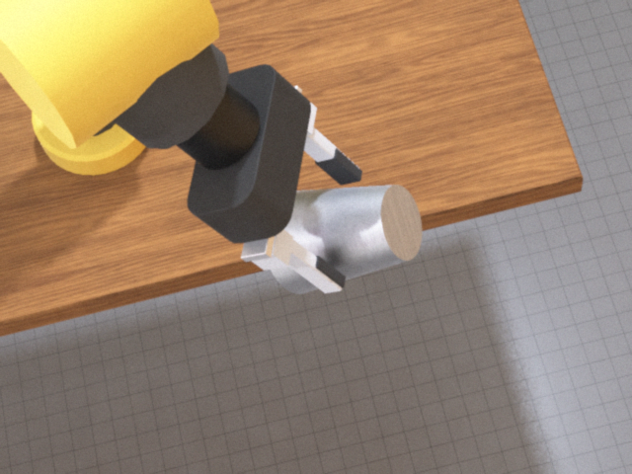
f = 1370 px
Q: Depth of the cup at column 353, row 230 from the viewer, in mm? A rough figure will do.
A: 835
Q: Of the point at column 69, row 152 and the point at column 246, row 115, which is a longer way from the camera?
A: point at column 69, row 152
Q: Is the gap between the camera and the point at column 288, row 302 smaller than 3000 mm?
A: Yes.
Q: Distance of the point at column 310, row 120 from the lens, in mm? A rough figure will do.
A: 838
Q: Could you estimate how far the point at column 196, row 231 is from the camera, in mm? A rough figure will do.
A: 1285
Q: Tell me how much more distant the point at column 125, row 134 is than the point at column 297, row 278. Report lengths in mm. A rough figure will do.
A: 431
